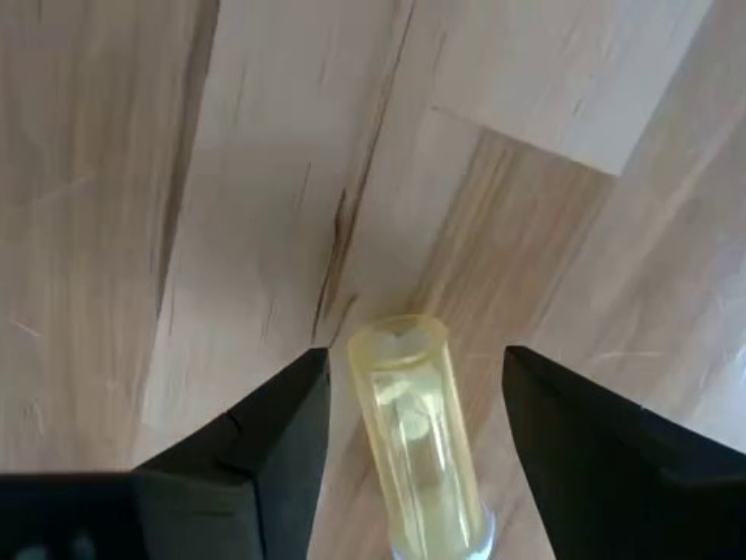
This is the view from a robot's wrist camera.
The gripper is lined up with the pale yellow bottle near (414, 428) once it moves 0.00m left and 0.02m down.
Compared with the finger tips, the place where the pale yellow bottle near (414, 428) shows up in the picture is lower.
